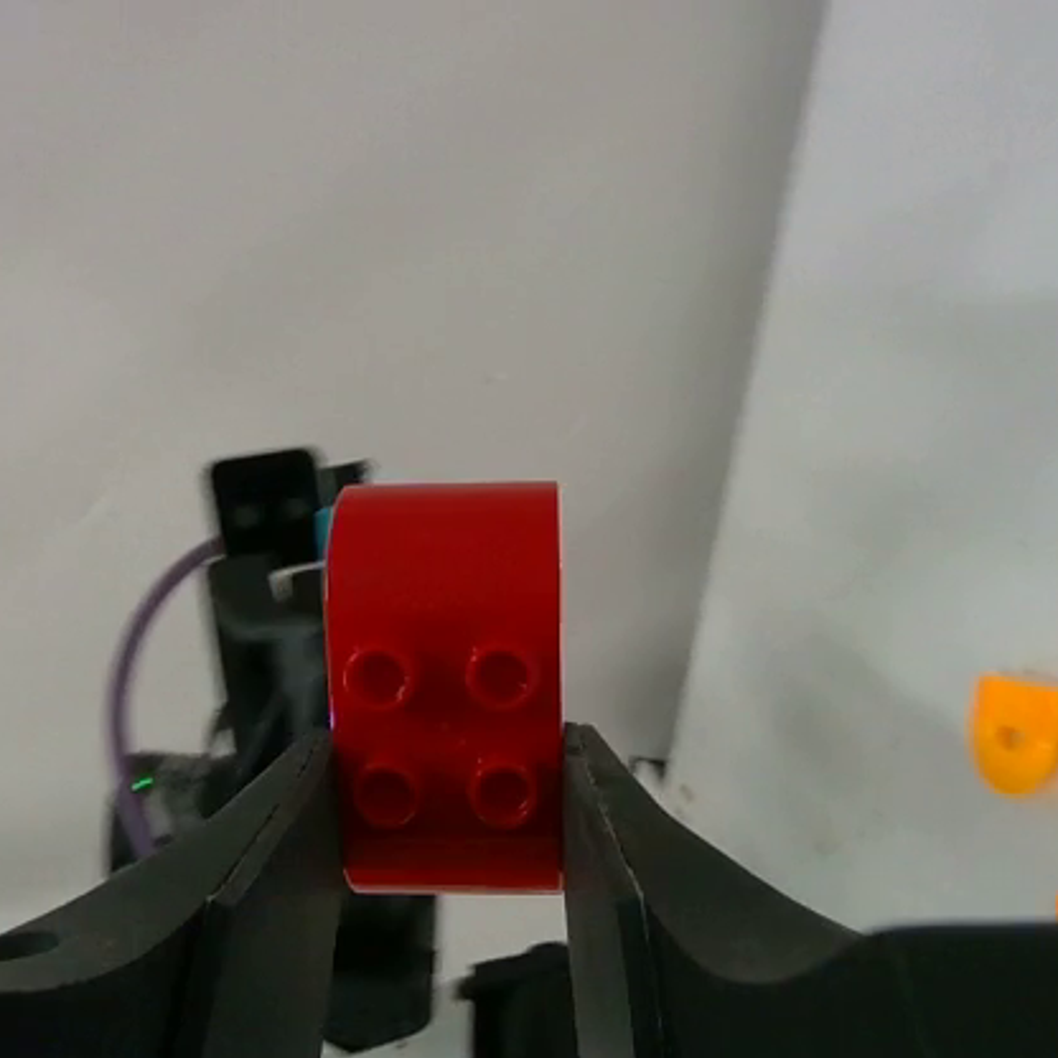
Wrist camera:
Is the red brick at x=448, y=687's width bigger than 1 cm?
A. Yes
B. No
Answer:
A
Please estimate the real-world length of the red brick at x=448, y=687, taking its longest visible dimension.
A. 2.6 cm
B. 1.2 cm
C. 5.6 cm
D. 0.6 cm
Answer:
C
